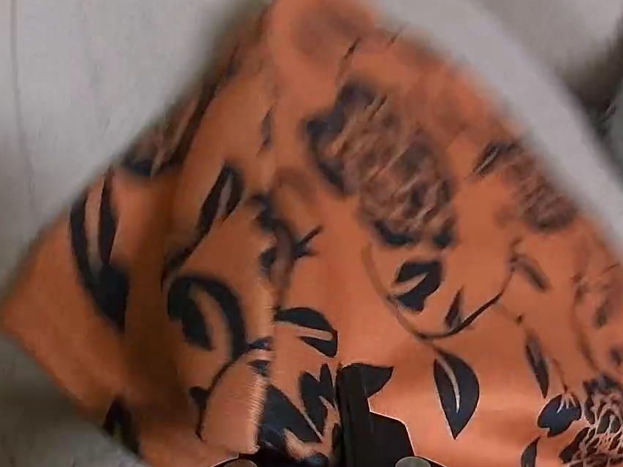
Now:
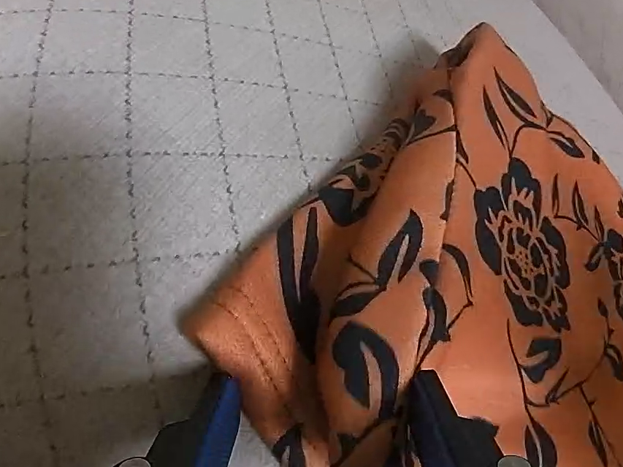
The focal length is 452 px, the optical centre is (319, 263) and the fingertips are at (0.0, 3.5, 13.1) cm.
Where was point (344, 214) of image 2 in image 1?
[147, 175]
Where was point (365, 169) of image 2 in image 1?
[171, 126]
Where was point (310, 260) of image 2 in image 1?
[110, 228]
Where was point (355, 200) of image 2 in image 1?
[158, 159]
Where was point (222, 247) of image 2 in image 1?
[24, 233]
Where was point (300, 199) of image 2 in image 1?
[105, 168]
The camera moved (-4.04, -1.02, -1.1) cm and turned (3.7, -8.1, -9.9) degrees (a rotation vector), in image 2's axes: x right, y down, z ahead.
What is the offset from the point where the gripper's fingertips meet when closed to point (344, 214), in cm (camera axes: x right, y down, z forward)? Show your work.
Match in image 1: (147, 175)
Lens distortion: too large to triangulate
Depth by eye ~ 14.8 cm
Right of the camera = (x - centre x) * depth / focal length = (344 - 319) * 14.8 / 452 = 0.8 cm
Down from the camera = (y - centre y) * depth / focal length = (214 - 263) * 14.8 / 452 = -1.6 cm
From the fingertips = (right, down, depth) - fingertips = (0.8, -1.6, 14.8) - (0.0, 3.5, 13.1) = (0.8, -5.1, 1.7) cm
Between the fingers? no
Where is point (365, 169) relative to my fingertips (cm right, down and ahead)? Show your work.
Match in image 1: (171, 126)
Lens distortion: too large to triangulate
Depth by eye ~ 16.1 cm
Right of the camera = (x - centre x) * depth / focal length = (365 - 319) * 16.1 / 452 = 1.6 cm
Down from the camera = (y - centre y) * depth / focal length = (169 - 263) * 16.1 / 452 = -3.3 cm
From the fingertips = (right, down, depth) - fingertips = (1.6, -3.3, 16.1) - (0.0, 3.5, 13.1) = (1.6, -6.8, 3.0) cm
Between the fingers? no
